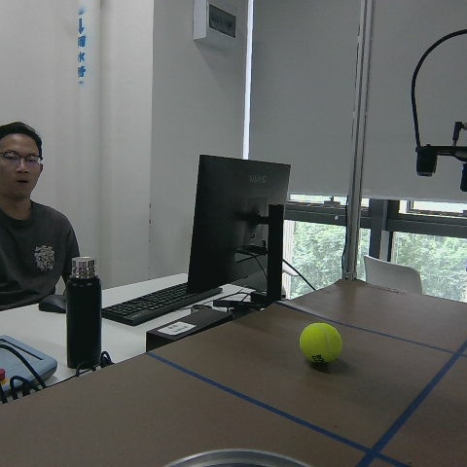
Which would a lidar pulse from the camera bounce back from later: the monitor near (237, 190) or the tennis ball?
the monitor
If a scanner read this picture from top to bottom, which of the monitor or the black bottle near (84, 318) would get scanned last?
the black bottle
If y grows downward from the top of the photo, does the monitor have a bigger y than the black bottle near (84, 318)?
no
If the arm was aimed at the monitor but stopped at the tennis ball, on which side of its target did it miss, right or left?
right
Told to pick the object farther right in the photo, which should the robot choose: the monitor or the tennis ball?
the tennis ball
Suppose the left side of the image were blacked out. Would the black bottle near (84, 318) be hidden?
yes
